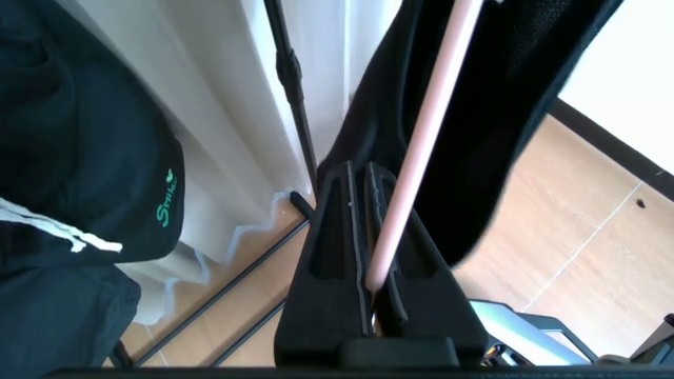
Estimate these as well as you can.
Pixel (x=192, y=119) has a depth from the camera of 636 millimetres.
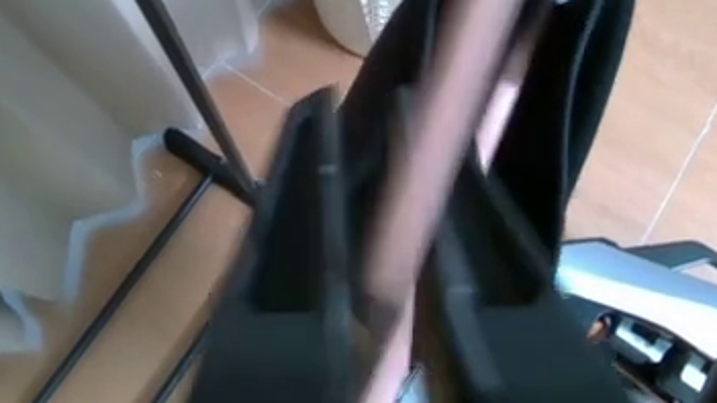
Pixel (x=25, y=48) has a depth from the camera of 754 millimetres.
